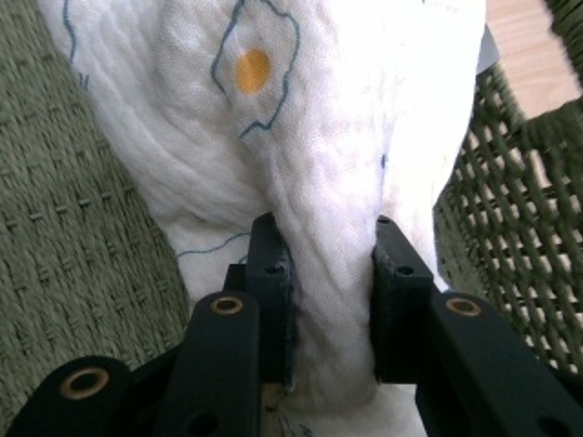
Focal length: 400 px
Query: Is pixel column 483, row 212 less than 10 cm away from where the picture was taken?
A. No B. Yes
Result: A
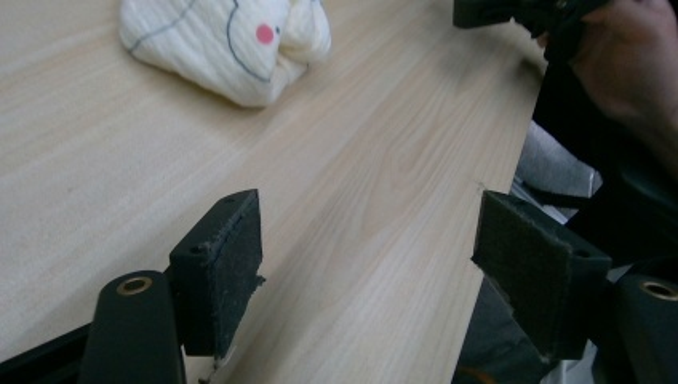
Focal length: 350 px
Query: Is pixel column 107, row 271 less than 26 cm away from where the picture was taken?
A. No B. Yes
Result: B
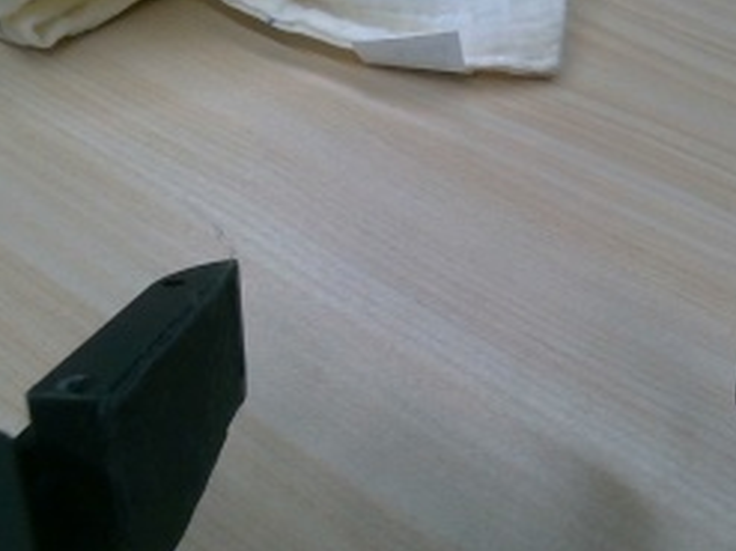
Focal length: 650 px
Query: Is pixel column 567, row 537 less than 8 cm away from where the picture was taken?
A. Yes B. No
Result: B
